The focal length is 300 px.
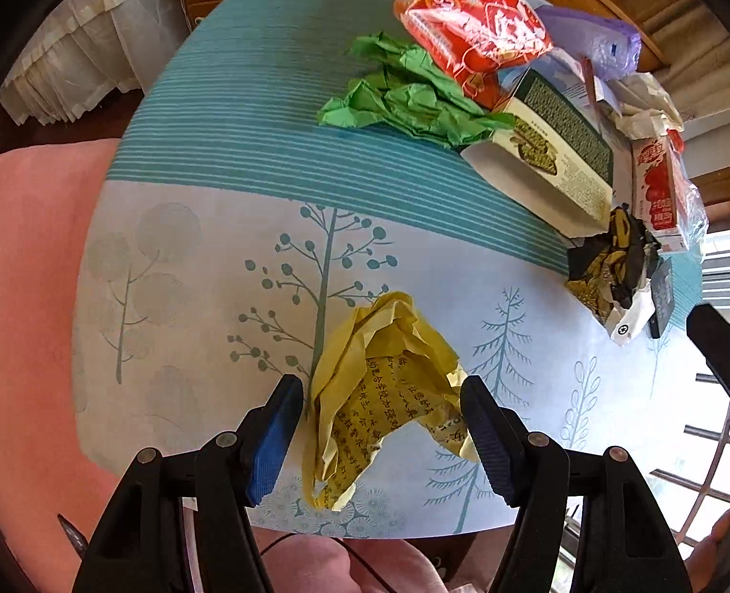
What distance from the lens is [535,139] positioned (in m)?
0.113

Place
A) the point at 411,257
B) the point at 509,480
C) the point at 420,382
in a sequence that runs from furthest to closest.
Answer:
the point at 411,257, the point at 420,382, the point at 509,480

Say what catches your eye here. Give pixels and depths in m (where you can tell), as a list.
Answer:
- pink seat (32, 315)
- crumpled yellow paper (382, 401): 0.101 m
- round table (200, 266): 0.114 m
- wrapper (608, 277): 0.120 m

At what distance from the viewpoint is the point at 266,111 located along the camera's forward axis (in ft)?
0.395

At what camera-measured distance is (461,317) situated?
0.130m

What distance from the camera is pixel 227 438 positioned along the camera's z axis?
72mm

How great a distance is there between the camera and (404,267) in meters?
0.127

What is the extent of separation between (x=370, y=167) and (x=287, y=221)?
1.76 inches

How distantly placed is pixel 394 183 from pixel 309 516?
0.543 ft

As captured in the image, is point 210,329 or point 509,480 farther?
point 210,329

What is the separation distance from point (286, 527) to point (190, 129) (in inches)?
8.20

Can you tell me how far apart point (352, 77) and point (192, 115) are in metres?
0.087

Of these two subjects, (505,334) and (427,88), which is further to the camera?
(505,334)

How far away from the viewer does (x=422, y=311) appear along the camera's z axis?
127mm

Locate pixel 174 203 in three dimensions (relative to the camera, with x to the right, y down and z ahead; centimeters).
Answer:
(-9.0, -4.4, 11.3)

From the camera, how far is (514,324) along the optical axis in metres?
0.134

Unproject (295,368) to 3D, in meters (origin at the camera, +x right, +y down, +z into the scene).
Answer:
(-0.029, 0.030, 0.119)

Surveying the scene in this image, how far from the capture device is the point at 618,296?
11.4 cm
